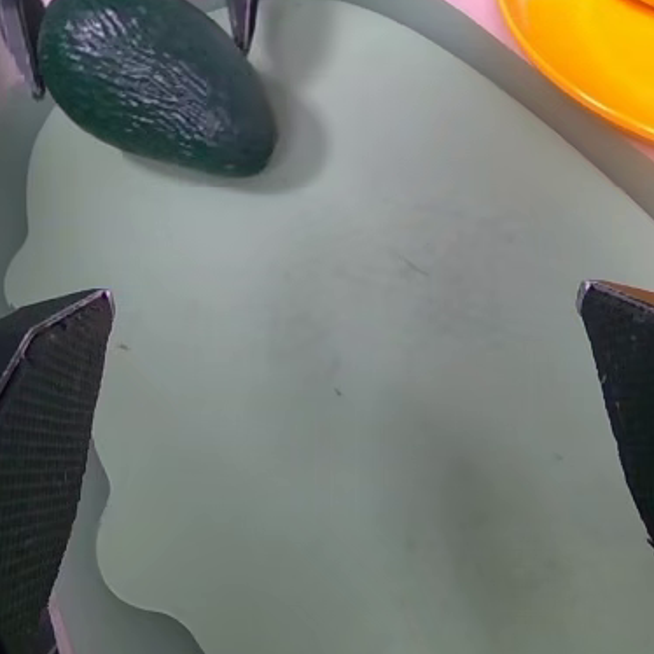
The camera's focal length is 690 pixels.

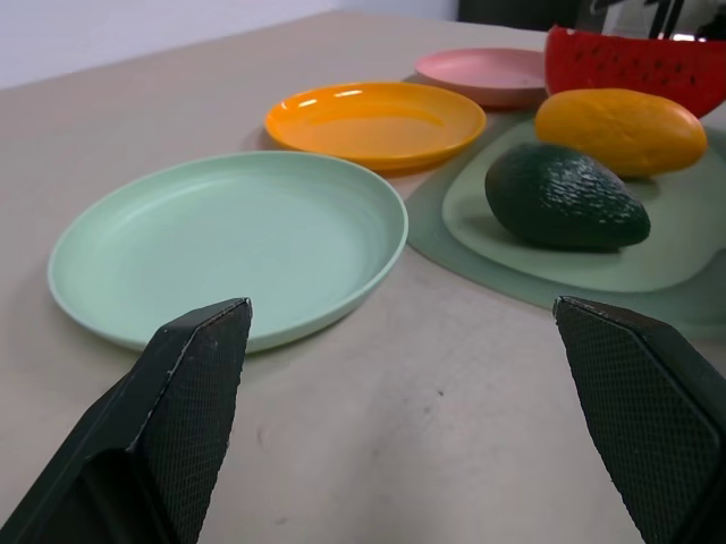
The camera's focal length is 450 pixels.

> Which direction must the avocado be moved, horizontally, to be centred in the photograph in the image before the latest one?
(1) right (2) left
1
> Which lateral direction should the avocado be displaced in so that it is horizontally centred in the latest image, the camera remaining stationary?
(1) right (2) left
2
